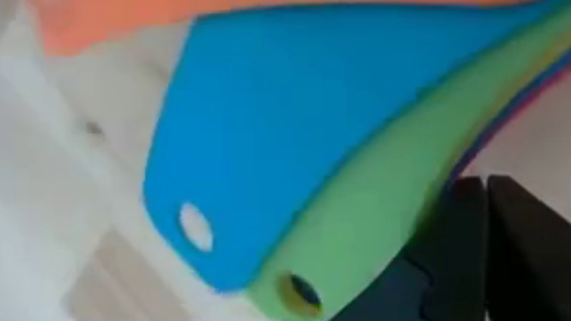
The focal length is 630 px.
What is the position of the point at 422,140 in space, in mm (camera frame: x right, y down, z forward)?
(21, -3, 94)

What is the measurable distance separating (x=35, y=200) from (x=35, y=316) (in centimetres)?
4.0

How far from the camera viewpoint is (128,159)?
0.21 meters

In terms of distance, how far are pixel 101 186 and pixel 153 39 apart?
5.1 centimetres

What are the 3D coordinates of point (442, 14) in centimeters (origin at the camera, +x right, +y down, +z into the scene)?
(2.2, -2.0, 8.4)

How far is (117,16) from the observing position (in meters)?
0.12

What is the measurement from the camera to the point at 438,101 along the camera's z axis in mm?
91

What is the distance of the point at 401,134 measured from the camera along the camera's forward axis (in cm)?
9.5

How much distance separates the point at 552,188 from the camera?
140 millimetres

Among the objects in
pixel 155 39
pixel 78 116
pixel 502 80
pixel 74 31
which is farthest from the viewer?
pixel 78 116

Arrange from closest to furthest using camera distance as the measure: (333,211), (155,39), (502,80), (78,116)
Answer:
(502,80), (333,211), (155,39), (78,116)

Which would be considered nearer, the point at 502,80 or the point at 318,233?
the point at 502,80

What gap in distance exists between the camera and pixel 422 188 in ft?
0.32

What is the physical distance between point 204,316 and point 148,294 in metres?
0.02

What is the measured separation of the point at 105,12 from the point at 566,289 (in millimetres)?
96

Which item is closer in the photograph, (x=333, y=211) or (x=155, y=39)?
(x=333, y=211)

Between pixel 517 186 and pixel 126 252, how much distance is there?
0.15 m

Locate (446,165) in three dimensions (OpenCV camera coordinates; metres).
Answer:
(0.024, 0.001, 0.094)

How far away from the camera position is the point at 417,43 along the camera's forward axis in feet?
0.29

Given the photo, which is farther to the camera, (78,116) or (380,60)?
(78,116)

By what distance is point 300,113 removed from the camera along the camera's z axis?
0.339 ft

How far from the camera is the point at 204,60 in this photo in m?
0.11

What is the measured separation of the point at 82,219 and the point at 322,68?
0.15m
